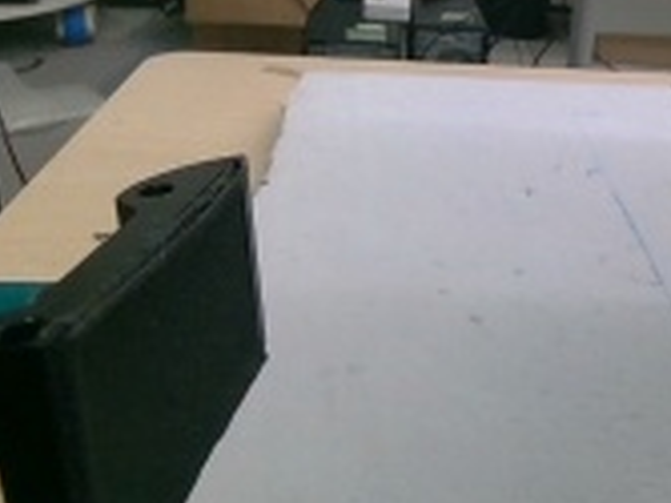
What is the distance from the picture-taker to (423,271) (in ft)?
1.02

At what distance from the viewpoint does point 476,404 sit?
9.71 inches

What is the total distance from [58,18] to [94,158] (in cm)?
240.8

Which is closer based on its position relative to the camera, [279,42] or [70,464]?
[70,464]

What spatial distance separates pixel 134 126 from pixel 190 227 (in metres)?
0.39

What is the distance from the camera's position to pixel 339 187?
0.38 m

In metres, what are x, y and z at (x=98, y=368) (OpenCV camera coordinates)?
(-0.017, 0.009, 0.073)

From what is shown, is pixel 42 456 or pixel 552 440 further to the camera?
pixel 552 440

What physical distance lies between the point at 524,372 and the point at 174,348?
18.9cm

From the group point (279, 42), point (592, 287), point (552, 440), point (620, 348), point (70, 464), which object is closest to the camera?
point (70, 464)

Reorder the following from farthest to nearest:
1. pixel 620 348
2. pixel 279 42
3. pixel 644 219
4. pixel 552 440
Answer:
pixel 279 42 > pixel 644 219 > pixel 620 348 > pixel 552 440

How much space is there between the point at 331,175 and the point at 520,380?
158 millimetres

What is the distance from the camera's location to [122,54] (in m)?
2.56

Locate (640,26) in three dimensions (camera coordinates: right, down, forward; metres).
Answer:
(0.711, -0.525, 1.921)

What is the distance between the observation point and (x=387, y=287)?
0.996ft

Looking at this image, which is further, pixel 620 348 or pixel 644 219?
pixel 644 219

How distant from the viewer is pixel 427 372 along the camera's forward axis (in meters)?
0.26

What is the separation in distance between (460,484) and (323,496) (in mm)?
33

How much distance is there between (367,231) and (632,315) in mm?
107

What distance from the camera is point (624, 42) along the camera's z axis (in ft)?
6.70

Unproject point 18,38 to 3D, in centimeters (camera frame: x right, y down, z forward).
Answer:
(-88.0, -61.2, 265.9)

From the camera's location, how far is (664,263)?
1.027ft

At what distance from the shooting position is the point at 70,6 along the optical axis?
2.55 m
